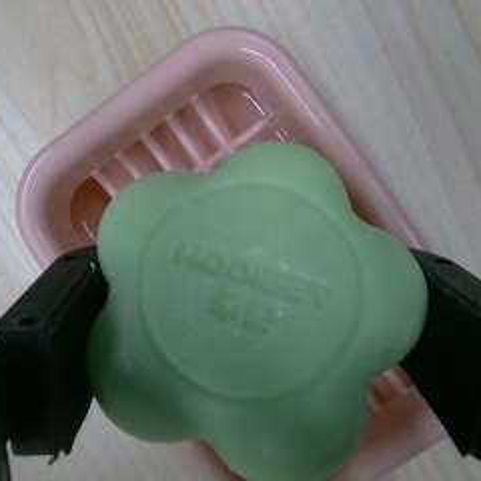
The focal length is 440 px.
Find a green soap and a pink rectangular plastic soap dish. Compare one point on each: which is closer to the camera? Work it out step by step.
Green soap: at (263, 309), depth ≈ 6.4 cm
Pink rectangular plastic soap dish: at (225, 95), depth ≈ 12.5 cm
Compare the depths: 6.4 < 12.5
Answer: green soap
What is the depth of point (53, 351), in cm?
6.4
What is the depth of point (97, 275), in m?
0.080
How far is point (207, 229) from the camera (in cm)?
6.5
